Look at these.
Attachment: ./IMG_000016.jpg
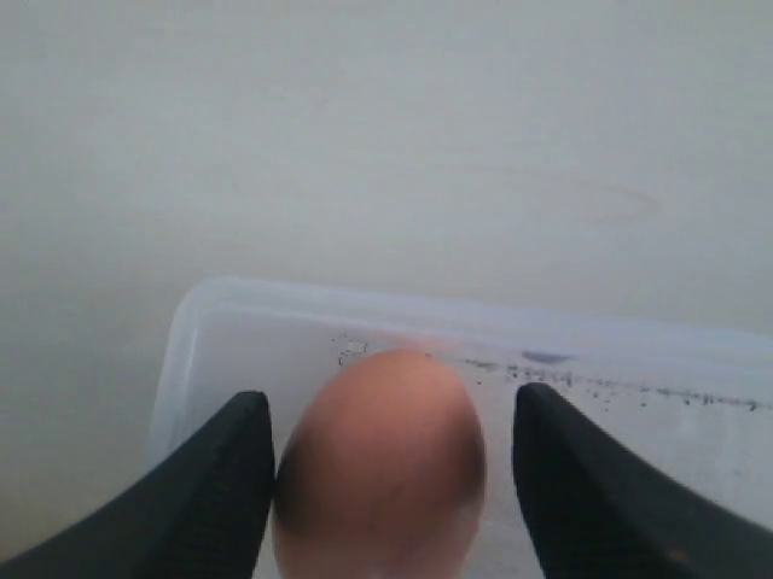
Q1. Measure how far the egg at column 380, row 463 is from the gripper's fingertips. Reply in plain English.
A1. From the end effector fingertips to the egg at column 380, row 463 it is 1.8 centimetres.

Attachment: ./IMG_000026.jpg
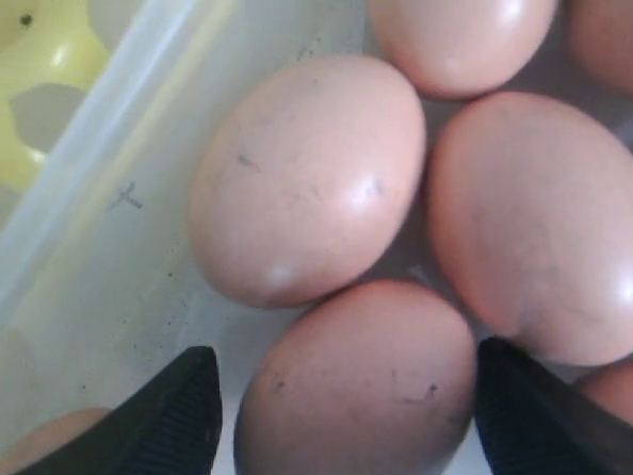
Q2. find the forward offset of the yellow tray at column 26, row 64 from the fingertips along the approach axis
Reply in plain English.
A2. Along where the gripper points, the separation between its tips and the yellow tray at column 26, row 64 is 0.9 centimetres.

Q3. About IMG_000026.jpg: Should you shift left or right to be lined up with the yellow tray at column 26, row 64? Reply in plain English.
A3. Horizontally, the yellow tray at column 26, row 64 is offset from the gripper to the left.

